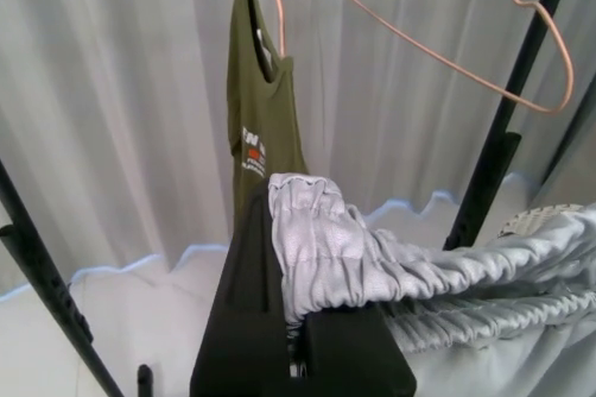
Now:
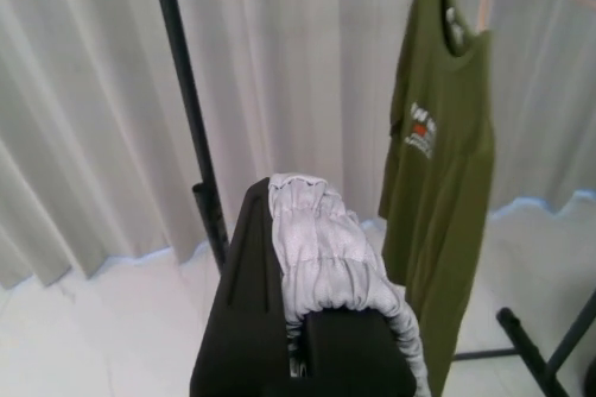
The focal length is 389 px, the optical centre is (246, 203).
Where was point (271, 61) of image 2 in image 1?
[129, 71]
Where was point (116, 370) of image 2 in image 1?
out of view
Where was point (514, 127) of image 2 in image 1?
[377, 136]
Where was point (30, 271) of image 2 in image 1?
out of view
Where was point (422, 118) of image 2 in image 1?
[254, 142]
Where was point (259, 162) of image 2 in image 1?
[131, 178]
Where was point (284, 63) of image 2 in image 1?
[144, 74]
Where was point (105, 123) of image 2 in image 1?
out of view
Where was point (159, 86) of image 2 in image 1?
[1, 98]
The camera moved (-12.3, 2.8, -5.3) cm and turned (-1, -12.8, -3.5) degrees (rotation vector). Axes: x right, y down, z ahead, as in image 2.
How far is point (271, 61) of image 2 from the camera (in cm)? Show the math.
Same point in image 1: (129, 71)
Lens distortion: small
Without the rotation = (129, 71) rotated by (1, 12.8, 3.5) degrees = (227, 64)
Parallax in x = 227 − 271 = -44 px
Pixels from centre = 227 − 246 = -19 px
Depth = (focal length × move right − pixels from centre × move ahead) / parallax = (389 × (-12.3) − (-19) × (-5.3)) / (-44) = (-4784.7 − 100.7) / (-44) = -4885.4 / (-44) = 111.0 cm
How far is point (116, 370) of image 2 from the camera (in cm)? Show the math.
Same point in image 1: out of view, so can't triangulate
Estimated depth ≈ 119.9 cm
